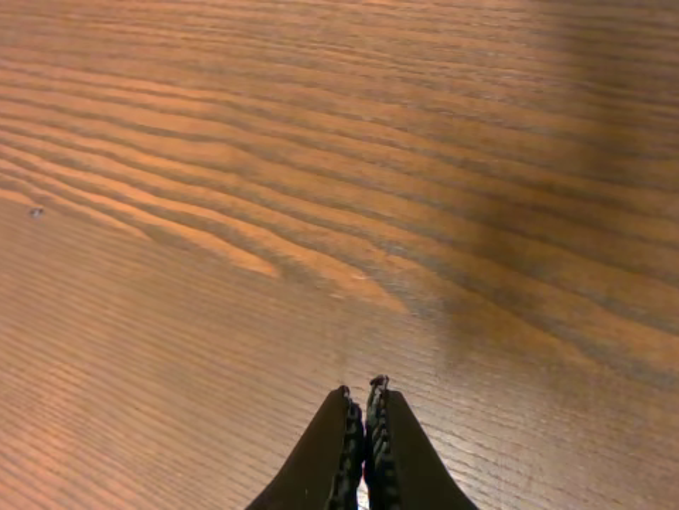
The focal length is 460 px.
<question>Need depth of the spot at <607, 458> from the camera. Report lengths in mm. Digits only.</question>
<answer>155</answer>
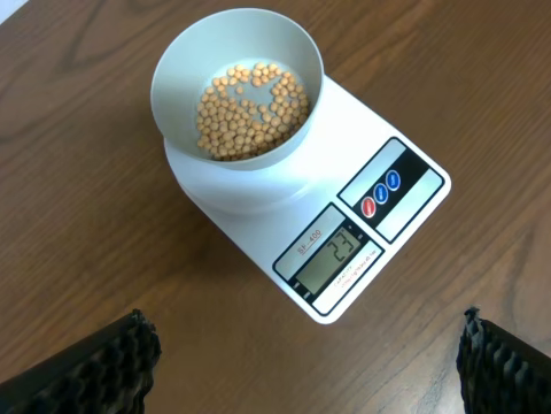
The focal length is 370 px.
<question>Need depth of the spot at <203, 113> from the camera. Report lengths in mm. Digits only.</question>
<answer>298</answer>
